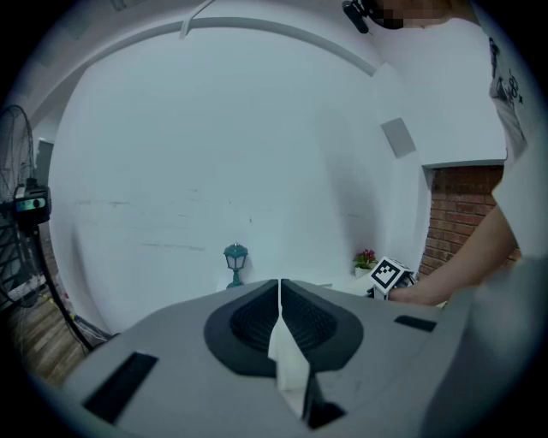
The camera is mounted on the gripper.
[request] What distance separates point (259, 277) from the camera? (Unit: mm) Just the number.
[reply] 488
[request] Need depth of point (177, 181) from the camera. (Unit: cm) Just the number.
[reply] 38.1
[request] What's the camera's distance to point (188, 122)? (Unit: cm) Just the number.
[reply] 35.9
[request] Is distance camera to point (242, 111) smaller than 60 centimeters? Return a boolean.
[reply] True
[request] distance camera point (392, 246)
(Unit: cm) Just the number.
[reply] 63.8
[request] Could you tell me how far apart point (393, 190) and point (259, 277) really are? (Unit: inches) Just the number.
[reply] 35.5
